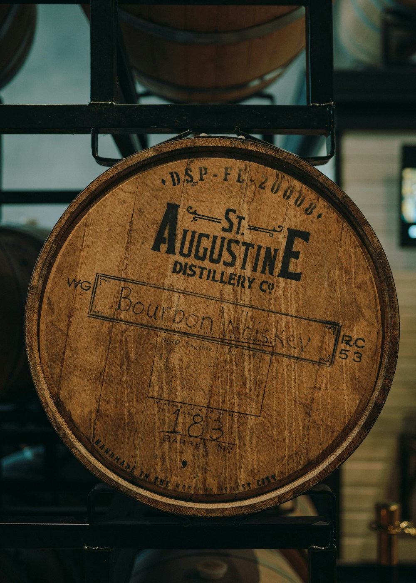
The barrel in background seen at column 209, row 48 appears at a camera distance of 49.3 inches.
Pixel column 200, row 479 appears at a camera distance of 36.4 inches.
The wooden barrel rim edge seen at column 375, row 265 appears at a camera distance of 36.6 inches.
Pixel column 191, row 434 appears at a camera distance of 36.6 inches.
